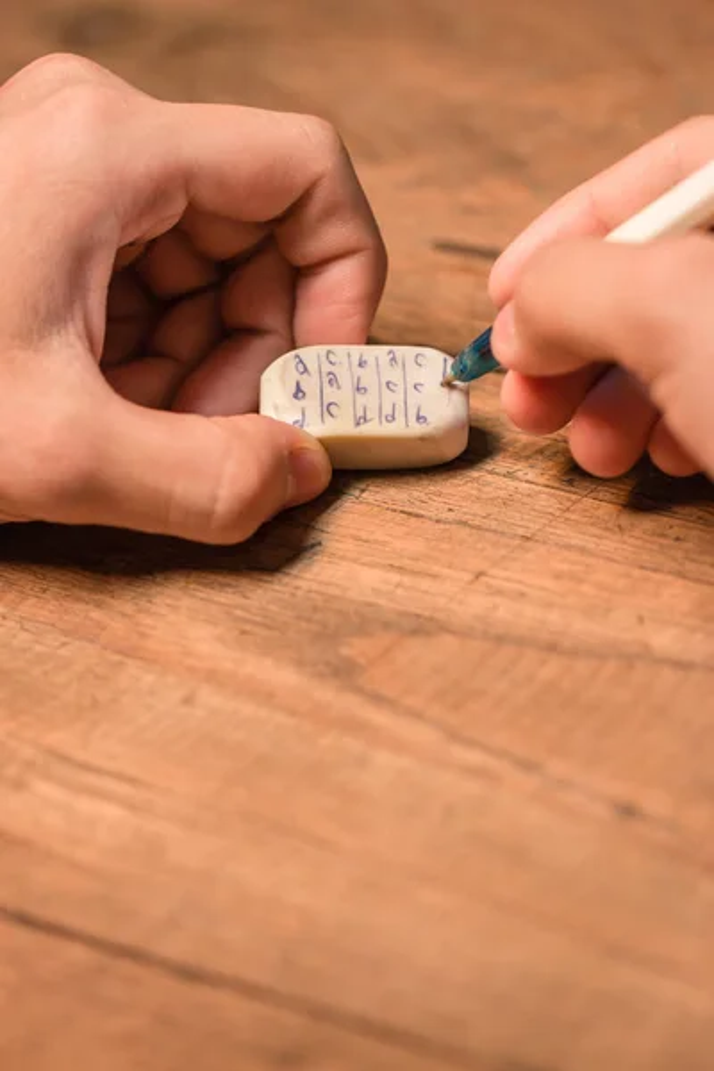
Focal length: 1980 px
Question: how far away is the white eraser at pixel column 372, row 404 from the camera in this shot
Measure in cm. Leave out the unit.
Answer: 36.5

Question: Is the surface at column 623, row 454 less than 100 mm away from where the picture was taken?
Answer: No

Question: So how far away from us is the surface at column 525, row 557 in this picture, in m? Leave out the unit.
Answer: 0.348

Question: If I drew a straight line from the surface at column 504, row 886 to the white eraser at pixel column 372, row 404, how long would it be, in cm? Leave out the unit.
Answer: 10.4

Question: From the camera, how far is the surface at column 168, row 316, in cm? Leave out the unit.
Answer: 39.5

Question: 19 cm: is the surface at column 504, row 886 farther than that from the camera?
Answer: Yes

